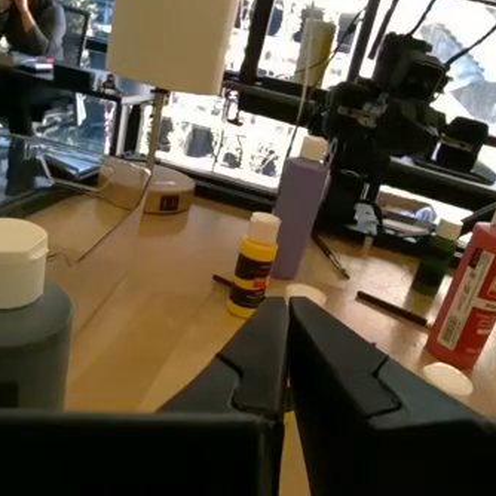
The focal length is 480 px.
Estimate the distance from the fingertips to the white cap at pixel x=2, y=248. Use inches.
4.5 inches.

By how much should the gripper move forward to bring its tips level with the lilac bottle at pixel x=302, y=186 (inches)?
16.3 inches.

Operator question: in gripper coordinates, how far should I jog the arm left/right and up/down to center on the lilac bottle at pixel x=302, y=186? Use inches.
Right 2.2 inches / down 3.0 inches.

